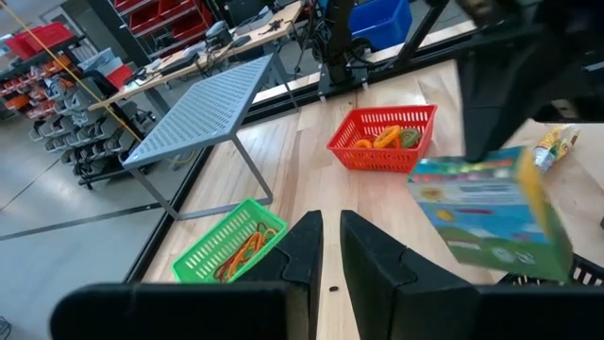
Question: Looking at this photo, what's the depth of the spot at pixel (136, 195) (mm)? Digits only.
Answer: 2654

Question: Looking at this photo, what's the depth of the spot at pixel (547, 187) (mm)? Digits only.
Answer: 362

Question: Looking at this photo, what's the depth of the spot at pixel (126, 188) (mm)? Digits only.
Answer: 2840

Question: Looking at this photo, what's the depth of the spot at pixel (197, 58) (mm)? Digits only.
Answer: 2056

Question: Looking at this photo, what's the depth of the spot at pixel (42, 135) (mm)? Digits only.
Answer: 2753

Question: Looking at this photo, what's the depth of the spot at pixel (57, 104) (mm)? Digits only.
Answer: 2481

